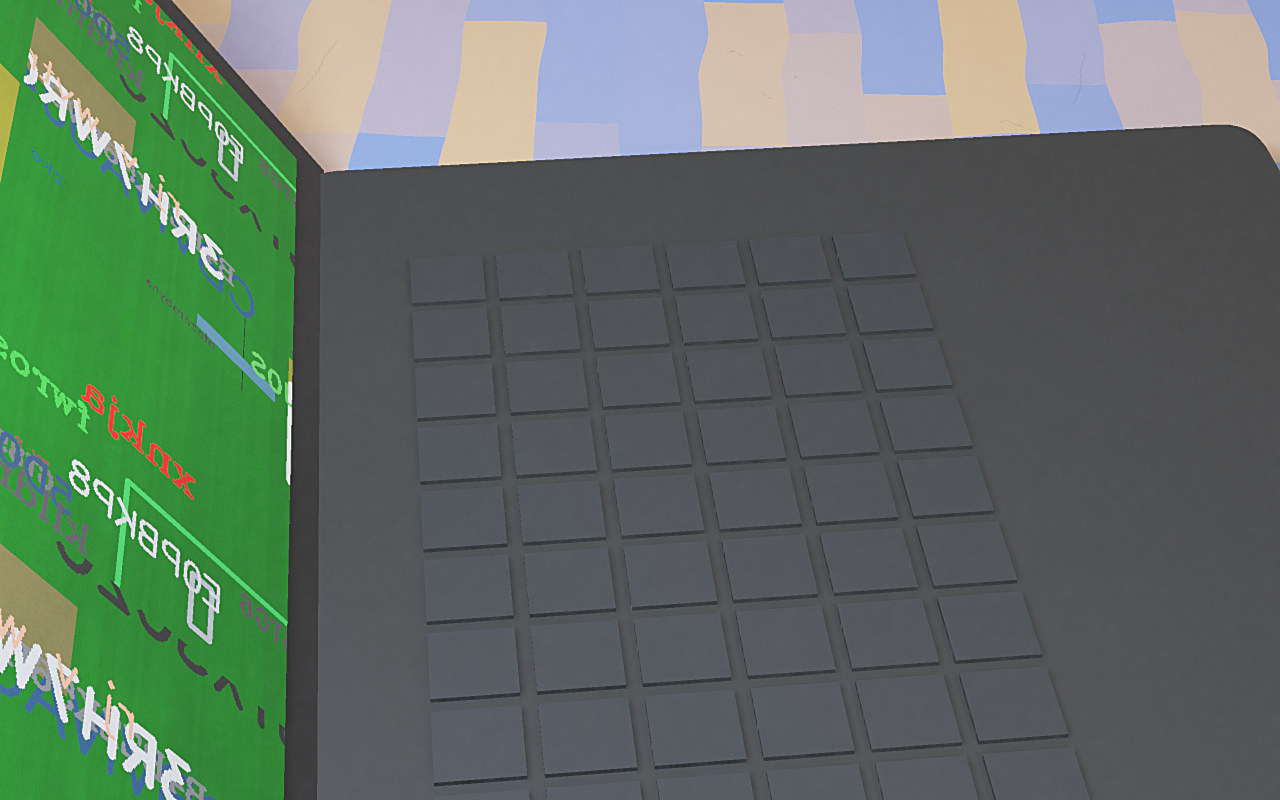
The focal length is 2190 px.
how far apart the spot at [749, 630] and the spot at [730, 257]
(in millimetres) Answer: Roughly 113 millimeters.
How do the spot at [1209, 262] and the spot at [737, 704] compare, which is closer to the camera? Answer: The spot at [737, 704] is nearer.
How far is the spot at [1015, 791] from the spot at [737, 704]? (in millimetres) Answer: Somewhere around 51 millimeters.
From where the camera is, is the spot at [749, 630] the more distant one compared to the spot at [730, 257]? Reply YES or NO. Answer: NO.
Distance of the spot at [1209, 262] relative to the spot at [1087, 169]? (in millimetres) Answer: Close to 42 millimeters.
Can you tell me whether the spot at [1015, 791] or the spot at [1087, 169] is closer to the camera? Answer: The nearer one is the spot at [1015, 791].
